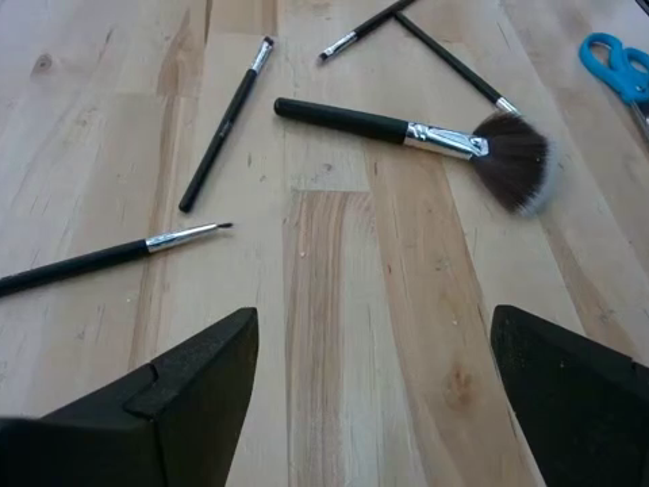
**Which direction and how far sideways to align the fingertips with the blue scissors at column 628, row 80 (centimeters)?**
Right by 18.6 cm

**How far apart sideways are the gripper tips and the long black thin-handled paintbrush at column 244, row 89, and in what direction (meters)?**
Left by 0.061 m

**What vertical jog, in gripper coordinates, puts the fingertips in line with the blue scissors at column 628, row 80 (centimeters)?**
Up by 6.2 cm

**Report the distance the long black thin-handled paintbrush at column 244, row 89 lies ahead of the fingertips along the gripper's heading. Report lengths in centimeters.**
Approx. 15.4 cm

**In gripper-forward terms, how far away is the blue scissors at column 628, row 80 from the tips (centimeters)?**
Approx. 21.8 cm

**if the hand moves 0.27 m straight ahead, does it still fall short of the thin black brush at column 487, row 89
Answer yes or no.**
No

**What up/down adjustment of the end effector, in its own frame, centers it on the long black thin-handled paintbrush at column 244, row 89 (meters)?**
Up by 0.055 m

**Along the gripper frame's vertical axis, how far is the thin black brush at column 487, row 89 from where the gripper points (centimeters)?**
Up by 5.5 cm

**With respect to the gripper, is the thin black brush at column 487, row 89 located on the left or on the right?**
Right

